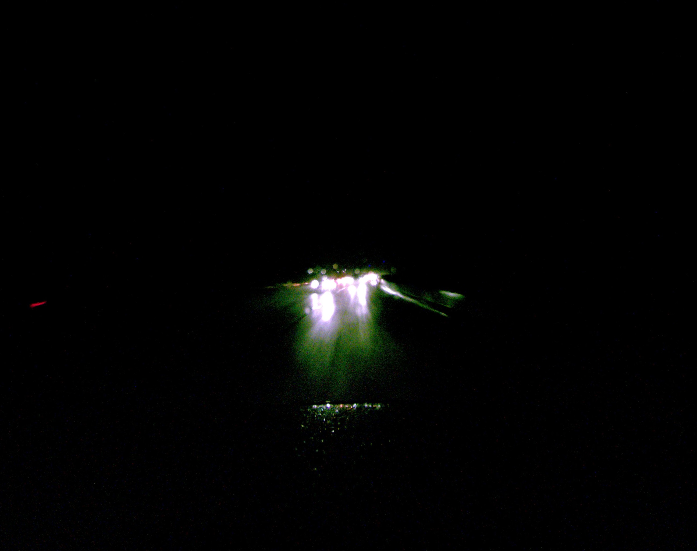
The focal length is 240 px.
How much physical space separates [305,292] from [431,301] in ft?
60.8

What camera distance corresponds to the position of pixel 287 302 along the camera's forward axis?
1620 cm

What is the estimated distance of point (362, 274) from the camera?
46201 millimetres

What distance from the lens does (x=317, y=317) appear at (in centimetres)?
1014

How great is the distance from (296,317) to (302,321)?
4.18 ft

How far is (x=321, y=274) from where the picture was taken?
5.39m

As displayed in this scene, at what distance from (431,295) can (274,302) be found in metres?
10.7

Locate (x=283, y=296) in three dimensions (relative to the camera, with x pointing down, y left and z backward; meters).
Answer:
(1.68, 6.08, -22.51)

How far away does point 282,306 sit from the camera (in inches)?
563

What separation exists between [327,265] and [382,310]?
6178 mm

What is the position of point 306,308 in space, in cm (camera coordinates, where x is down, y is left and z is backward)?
(161, 226, -1285)

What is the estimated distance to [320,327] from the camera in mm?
7933

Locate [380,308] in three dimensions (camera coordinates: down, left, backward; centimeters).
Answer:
(144, -145, -1150)

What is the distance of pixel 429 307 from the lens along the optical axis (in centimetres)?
1050

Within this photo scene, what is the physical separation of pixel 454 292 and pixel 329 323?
4952mm

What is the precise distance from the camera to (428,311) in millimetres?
10513

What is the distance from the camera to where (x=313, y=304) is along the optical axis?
50.4ft
